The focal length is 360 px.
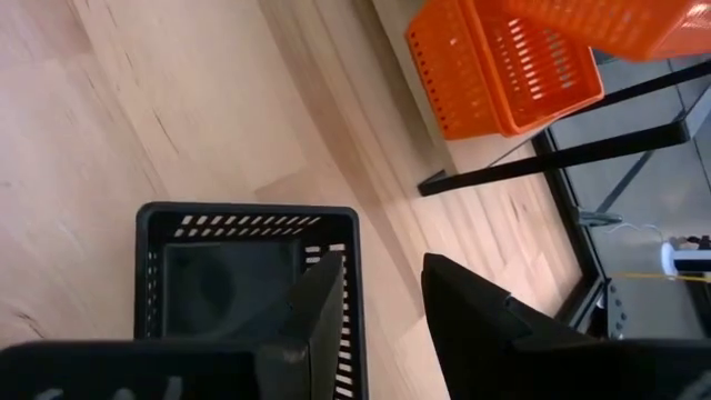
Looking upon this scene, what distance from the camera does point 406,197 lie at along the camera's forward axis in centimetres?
30.8

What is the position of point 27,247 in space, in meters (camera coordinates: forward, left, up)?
(0.170, 0.156, -0.021)

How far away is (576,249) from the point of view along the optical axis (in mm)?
448

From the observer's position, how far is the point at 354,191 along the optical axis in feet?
0.918

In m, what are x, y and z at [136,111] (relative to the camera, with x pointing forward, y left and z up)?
(0.204, 0.124, 0.052)

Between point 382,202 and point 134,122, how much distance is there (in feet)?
0.587

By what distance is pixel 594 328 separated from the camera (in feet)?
1.388

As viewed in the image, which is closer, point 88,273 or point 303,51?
point 88,273

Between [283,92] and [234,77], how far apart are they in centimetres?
3.5

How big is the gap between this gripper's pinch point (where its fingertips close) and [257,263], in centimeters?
14.1

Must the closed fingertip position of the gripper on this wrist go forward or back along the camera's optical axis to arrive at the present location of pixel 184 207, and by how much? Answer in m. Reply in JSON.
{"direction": "forward", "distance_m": 0.054}

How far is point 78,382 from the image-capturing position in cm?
3.5

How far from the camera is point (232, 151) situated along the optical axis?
9.12 inches

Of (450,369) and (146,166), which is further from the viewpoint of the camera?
(146,166)

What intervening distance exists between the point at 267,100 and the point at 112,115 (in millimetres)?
93

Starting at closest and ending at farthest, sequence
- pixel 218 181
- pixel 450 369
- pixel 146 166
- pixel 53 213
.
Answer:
1. pixel 450 369
2. pixel 53 213
3. pixel 146 166
4. pixel 218 181

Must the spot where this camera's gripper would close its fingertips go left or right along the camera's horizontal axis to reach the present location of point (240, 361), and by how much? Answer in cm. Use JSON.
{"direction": "left", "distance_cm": 2.2}

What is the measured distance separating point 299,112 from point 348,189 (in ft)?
0.220

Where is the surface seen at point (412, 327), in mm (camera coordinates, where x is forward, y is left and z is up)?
(292, -48, -100)

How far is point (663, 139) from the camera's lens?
0.580ft

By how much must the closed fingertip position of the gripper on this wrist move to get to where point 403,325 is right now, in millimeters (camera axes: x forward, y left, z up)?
(178, -29, -78)

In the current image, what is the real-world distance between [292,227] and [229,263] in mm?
45

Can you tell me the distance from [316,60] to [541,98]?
19.8cm

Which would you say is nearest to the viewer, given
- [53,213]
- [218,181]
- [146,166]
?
[53,213]

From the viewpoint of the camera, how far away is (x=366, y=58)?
0.305 meters

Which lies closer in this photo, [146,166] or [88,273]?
[88,273]

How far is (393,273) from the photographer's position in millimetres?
289
